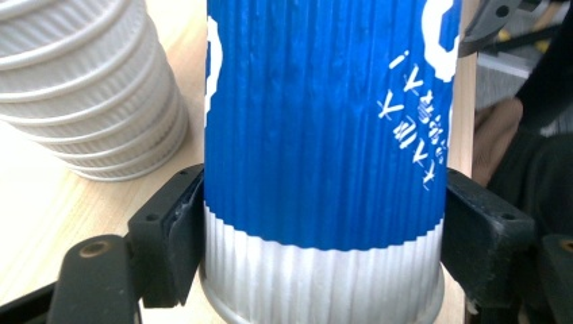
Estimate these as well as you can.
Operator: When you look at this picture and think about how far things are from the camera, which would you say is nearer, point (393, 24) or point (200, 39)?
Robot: Point (393, 24), by the look of it.
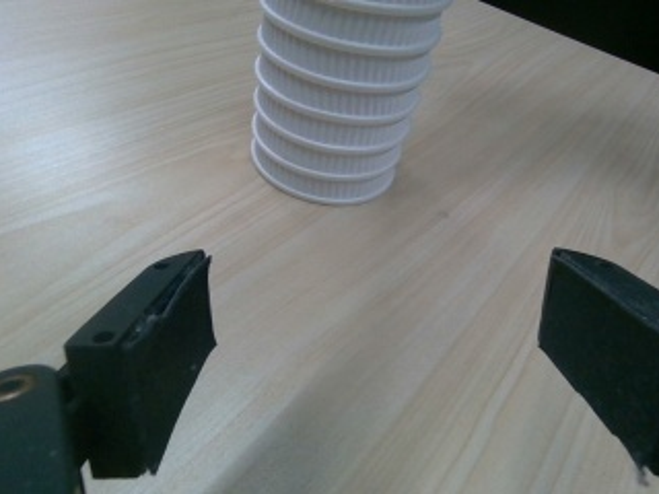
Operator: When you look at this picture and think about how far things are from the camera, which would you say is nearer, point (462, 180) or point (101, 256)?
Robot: Point (101, 256), by the look of it.
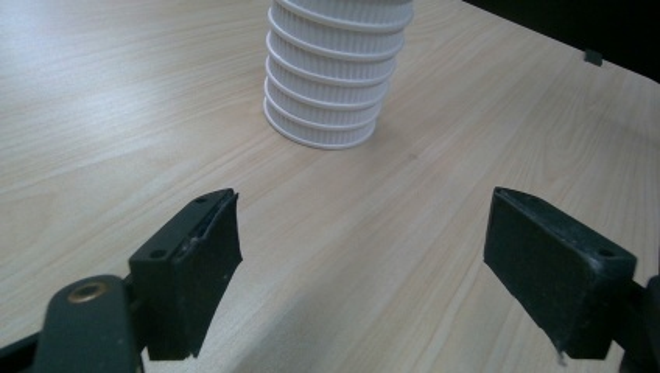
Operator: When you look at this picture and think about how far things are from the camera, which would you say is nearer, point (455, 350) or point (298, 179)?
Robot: Point (455, 350), by the look of it.
